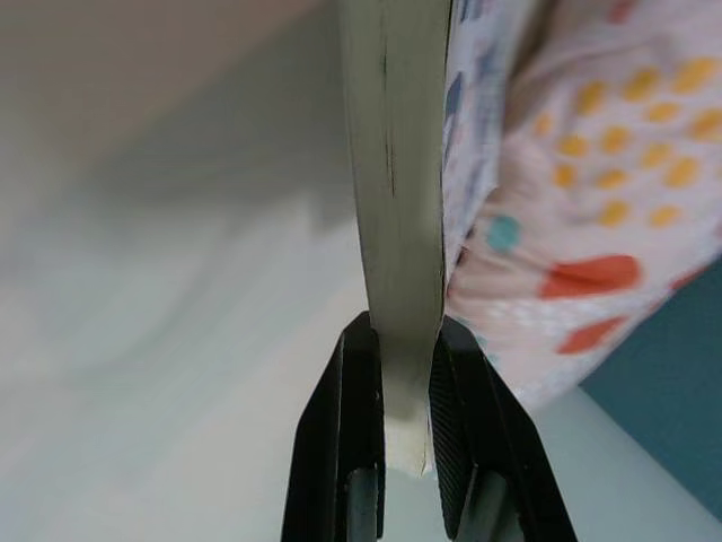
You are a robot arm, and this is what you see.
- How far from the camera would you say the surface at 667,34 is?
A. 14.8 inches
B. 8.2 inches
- B. 8.2 inches
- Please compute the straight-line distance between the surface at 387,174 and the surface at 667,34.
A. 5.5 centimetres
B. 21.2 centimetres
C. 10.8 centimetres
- B. 21.2 centimetres
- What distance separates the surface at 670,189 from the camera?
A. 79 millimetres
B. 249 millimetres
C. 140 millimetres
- B. 249 millimetres
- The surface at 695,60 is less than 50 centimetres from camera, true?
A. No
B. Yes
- B. Yes
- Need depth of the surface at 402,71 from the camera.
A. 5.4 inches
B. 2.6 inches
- B. 2.6 inches
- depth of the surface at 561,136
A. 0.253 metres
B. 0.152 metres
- A. 0.253 metres
